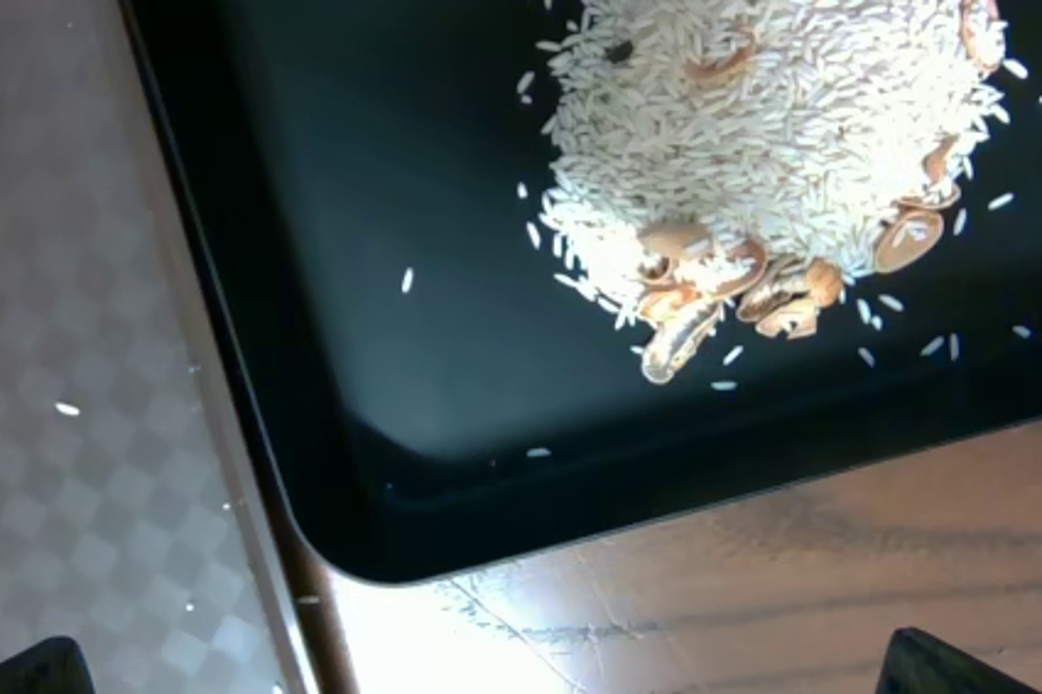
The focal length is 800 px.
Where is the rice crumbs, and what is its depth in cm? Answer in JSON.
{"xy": [768, 123], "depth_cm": 20.7}
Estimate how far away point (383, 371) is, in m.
0.228
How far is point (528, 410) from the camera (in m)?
0.227
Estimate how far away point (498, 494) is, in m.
0.227
